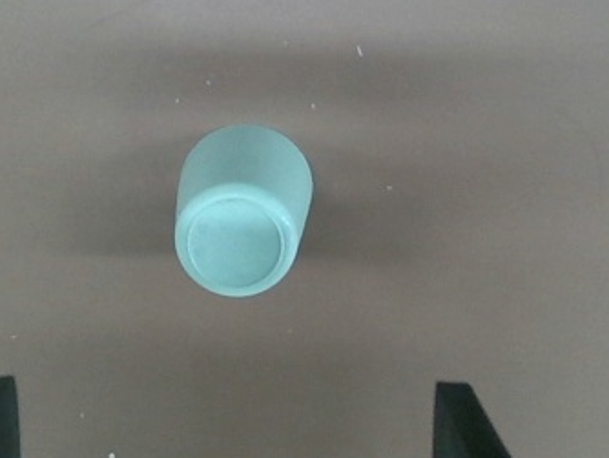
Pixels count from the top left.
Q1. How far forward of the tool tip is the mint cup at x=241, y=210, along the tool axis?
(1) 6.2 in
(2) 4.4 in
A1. 1

